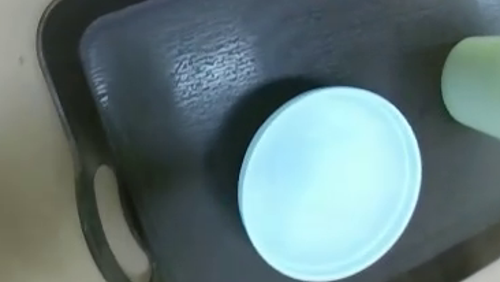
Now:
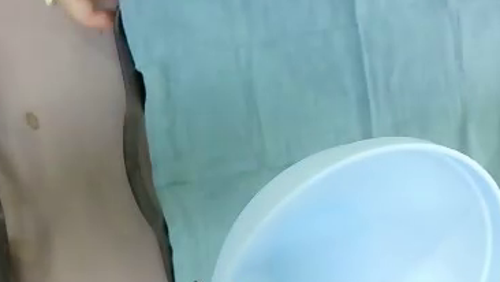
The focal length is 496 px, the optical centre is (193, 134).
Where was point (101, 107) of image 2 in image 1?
[36, 163]
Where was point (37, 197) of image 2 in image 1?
out of view
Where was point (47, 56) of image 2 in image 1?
out of view
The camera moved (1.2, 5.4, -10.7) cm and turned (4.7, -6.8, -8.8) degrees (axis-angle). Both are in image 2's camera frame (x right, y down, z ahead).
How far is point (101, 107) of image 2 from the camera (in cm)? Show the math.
In image 1: (36, 163)
Lens distortion: small
With the camera's turn undone = (36, 163) rotated by (-4.7, 6.8, 8.8) degrees = (92, 183)
Shift in y = 183 − 107 = 76 px
Pixels from centre = 183 − 134 = 49 px
Depth = (focal length × move down − pixels from centre × move ahead) / shift = (496 × 5.4 − 49 × (-10.7)) / 76 = (2678.4 − (-524.3)) / 76 = 3202.7 / 76 = 42.1 cm
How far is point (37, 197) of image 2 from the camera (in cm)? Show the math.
In image 1: out of view, so can't triangulate
Estimated depth ≈ 42.8 cm
